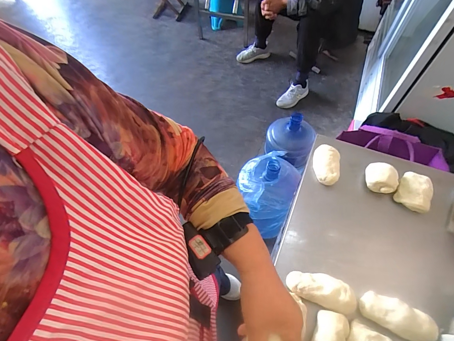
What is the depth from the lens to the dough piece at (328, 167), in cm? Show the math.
Opposite edges: (326, 144), (326, 185)
True size across the line of sight ≈ 9.6 cm
Size in the image = 185 - 144 = 41 px
Focal length ≈ 250 px
Distance = focal length · true size / size in the image = 250 · 9.6 / 41 = 58.5 cm
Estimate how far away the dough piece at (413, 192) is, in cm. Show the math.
Opposite edges: (398, 185), (432, 199)
True size across the line of sight ≈ 7.8 cm
Size in the image = √((432 - 398)² + (199 - 185)²) = 37 px
Distance = focal length · true size / size in the image = 250 · 7.8 / 37 = 52.7 cm
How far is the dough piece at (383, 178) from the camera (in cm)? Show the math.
Opposite edges: (364, 178), (398, 178)
True size across the line of sight ≈ 7.5 cm
Size in the image = 398 - 364 = 34 px
Distance = focal length · true size / size in the image = 250 · 7.5 / 34 = 55.1 cm
